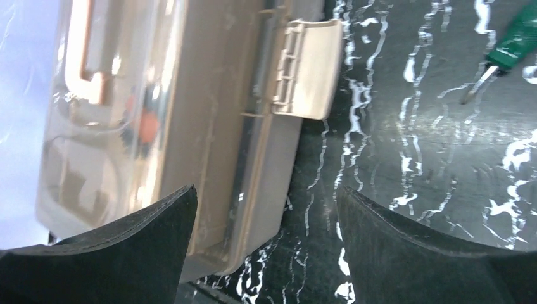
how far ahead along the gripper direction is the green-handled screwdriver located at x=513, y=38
The green-handled screwdriver located at x=513, y=38 is 13.9 centimeters ahead.

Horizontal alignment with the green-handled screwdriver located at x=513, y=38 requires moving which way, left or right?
The green-handled screwdriver located at x=513, y=38? right.

